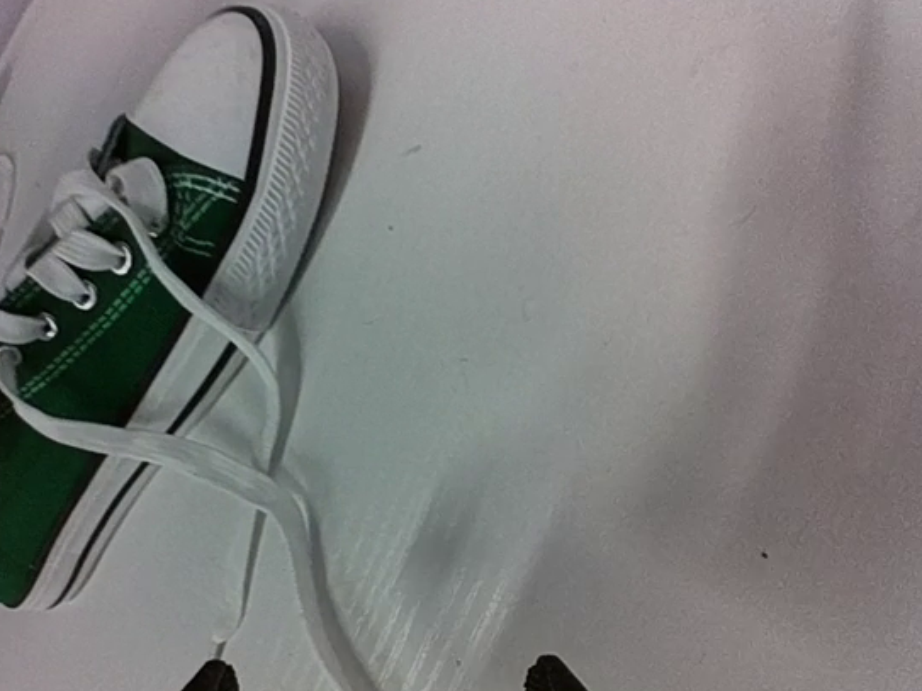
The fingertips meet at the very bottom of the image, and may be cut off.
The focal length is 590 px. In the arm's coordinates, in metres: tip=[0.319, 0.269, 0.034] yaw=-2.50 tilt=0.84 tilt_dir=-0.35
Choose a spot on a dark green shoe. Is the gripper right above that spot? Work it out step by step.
Dark green shoe: pixel (38, 474)
Spot straight below the gripper: (478, 640)
Gap right in the image ≈ -0.139 m
Gap up in the image ≈ 0.038 m
Image right, in the arm's axes = (cos(yaw), sin(yaw)) = (cos(-2.50), sin(-2.50)) = (-0.801, -0.598)
Image up, in the arm's axes = (-sin(yaw), cos(yaw)) = (0.598, -0.801)
Move = gap right × image right + gap up × image up = -0.139 × (-0.801, -0.598) + 0.038 × (0.598, -0.801) = (0.134, 0.053) m
Target = tip + move = (0.319, 0.269) + (0.134, 0.053) = (0.453, 0.322) m
Length of the move = √(0.134² + 0.053²) = 0.144 m
Lined up (within 0.02 m)? 0.144 ≥ 0.02, so no
